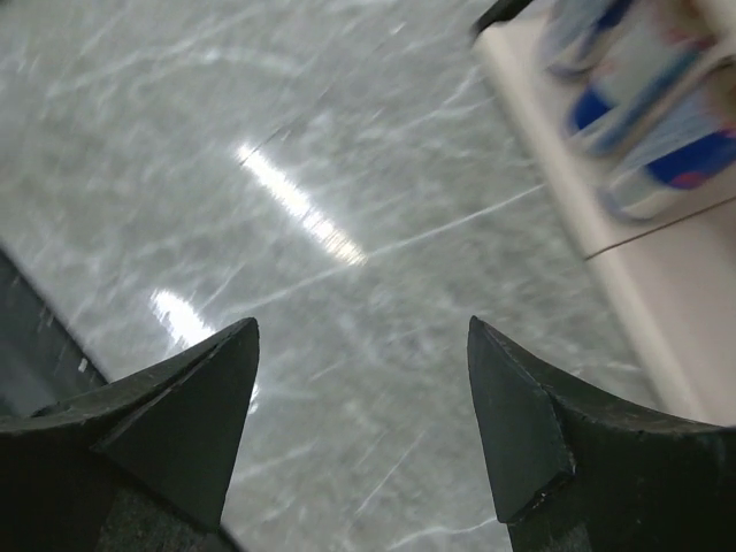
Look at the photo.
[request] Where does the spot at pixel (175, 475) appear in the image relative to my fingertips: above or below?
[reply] In the image, the spot at pixel (175, 475) is below the fingertips.
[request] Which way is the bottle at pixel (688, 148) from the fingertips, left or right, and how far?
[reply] 0.192 m to the right, approximately.
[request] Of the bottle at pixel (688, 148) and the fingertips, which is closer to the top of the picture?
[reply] The bottle at pixel (688, 148) is closer to the top edge than the fingertips.
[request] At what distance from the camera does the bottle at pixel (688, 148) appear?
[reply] Its depth is about 0.269 m.
